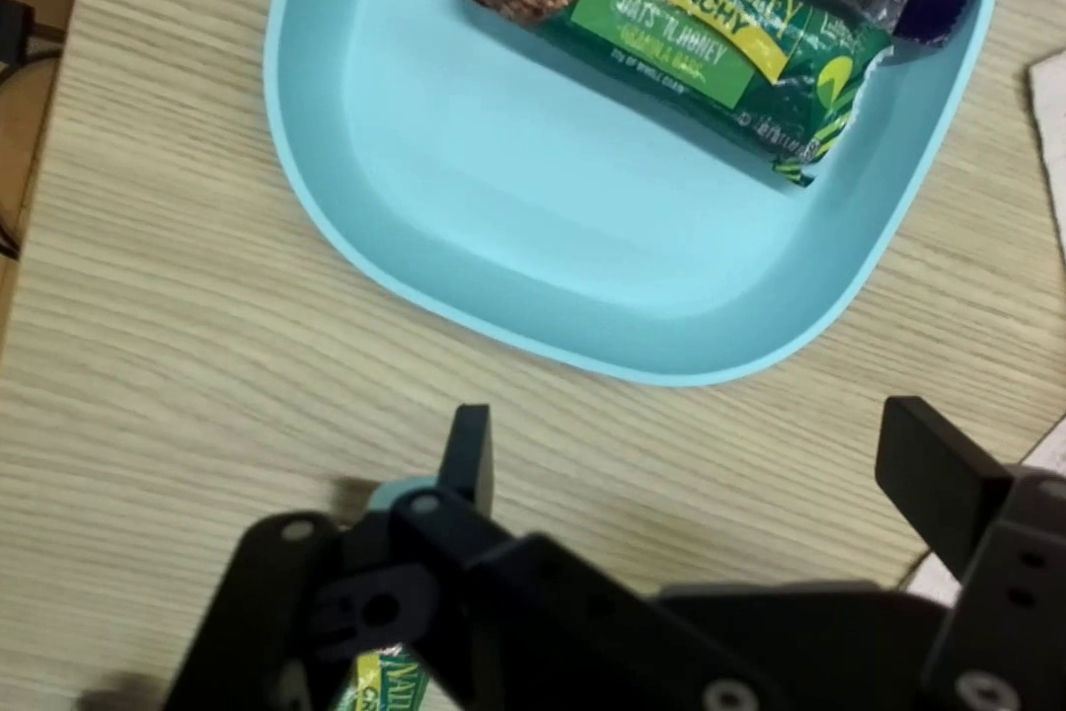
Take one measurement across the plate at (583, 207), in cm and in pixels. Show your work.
Real size ≈ 17.7 cm
Edges: (296, 193), (915, 193)
Size in pixels = 915 − 296 = 619 px
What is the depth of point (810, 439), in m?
0.264
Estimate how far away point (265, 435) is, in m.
0.243
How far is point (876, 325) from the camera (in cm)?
25.6
